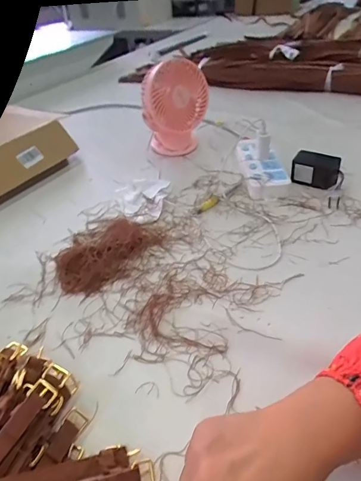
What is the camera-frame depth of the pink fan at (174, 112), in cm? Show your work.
Edge pixels: (174, 57), (174, 156)
Actual size across the view ≈ 20.0 cm
Apparent size = 156 - 57 = 99 px
Focal length ≈ 370 px
Distance = focal length · actual size / apparent size = 370 · 20.0 / 99 = 74.7 cm
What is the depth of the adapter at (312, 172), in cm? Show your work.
Edge pixels: (291, 165), (338, 175)
Actual size across the view ≈ 8.7 cm
Apparent size = √((338 - 291)² + (175 - 165)²) = 48 px
Distance = focal length · actual size / apparent size = 370 · 8.7 / 48 = 67.1 cm
